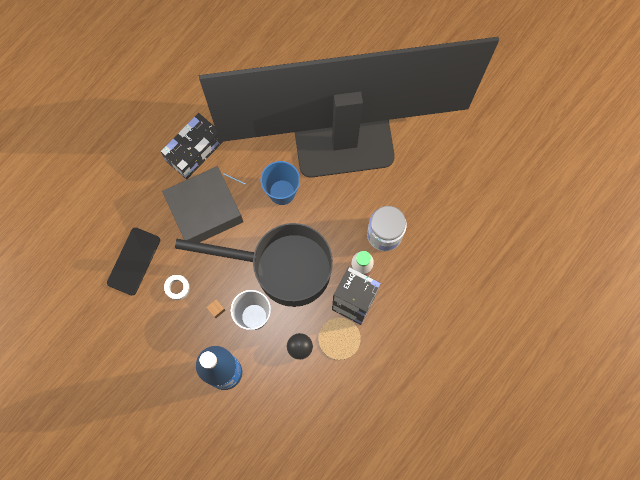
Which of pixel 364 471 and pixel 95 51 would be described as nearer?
pixel 364 471

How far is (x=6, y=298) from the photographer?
1.94 m

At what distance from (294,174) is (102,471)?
75.7 centimetres

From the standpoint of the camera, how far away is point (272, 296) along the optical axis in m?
1.86

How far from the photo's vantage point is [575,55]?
6.789ft

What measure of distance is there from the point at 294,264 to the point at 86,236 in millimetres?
473

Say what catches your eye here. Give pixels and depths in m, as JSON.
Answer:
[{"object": "box", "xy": [203, 206], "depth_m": 1.919}, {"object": "jar", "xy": [386, 228], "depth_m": 1.859}]

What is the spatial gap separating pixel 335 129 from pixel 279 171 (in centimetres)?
16.9

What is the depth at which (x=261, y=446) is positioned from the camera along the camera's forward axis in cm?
186.6

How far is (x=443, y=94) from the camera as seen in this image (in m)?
1.83

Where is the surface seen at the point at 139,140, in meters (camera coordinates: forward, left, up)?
(2.021, 0.417, 0.230)

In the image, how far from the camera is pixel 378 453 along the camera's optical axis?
6.112ft

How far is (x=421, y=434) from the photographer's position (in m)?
1.87

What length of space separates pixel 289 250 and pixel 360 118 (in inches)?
13.51

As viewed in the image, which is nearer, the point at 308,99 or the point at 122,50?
the point at 308,99

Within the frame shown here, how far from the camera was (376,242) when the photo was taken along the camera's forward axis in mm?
1903

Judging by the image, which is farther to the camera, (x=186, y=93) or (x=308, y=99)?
(x=186, y=93)

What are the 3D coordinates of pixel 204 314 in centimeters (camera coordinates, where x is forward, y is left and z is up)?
(193.0, 25.5, -16.4)
